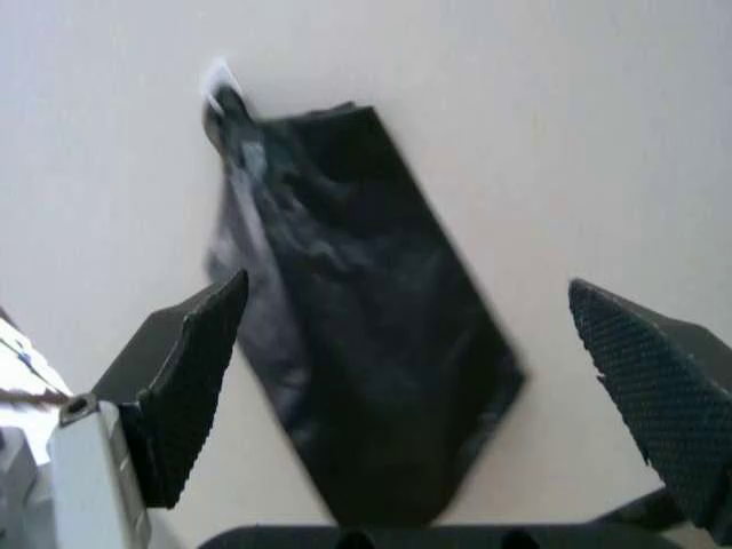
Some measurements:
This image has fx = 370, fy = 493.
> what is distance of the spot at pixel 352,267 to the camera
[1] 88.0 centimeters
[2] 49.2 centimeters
2
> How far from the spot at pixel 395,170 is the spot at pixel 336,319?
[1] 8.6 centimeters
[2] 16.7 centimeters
2
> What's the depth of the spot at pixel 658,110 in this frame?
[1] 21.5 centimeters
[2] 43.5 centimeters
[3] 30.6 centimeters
2
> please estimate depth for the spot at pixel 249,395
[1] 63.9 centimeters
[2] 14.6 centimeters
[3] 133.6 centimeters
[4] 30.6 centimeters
1
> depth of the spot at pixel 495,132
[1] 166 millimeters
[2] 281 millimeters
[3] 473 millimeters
3
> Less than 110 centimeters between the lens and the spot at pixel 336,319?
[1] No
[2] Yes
2
